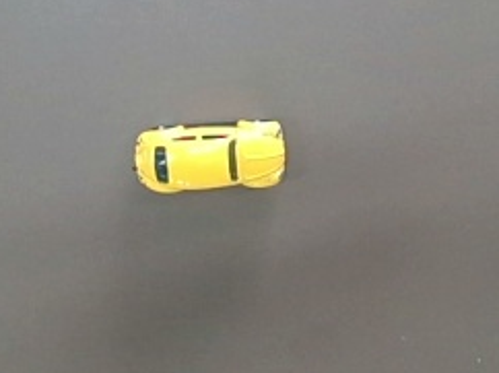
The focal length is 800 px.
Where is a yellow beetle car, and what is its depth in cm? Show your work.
Pixel: (190, 155)
Endpoints: (134, 160), (284, 152)
Size in pixels = √((284 - 134)² + (160 - 152)²) = 150 px
True size ≈ 10.6 cm
Distance = focal length × true size / size in pixels = 800 × 10.6 / 150 = 56.5 cm
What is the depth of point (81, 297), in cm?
59.9
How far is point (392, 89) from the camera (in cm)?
57.6
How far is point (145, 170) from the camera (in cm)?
56.1
